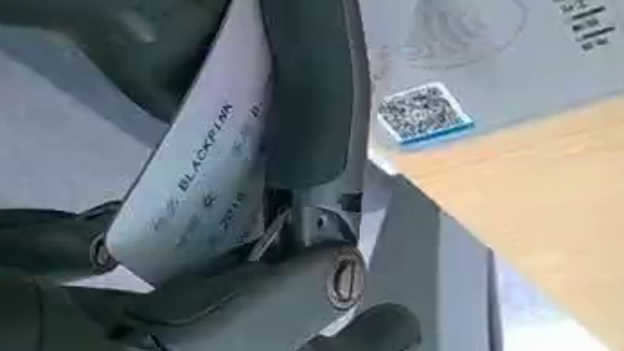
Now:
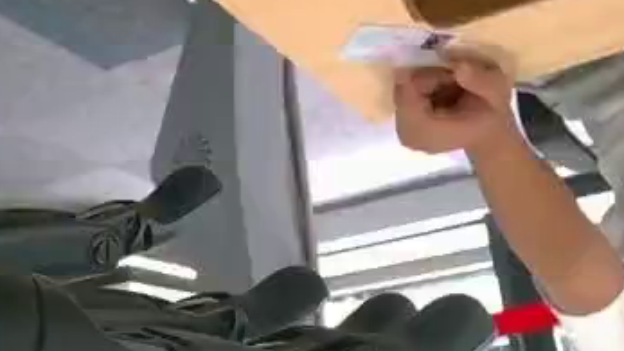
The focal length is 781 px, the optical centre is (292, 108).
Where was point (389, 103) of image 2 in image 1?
out of view
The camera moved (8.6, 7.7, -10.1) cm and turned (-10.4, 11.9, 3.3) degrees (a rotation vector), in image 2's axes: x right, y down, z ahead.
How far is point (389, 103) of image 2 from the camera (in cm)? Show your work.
Same point in image 1: out of view, so can't triangulate
Depth ≈ 70.2 cm
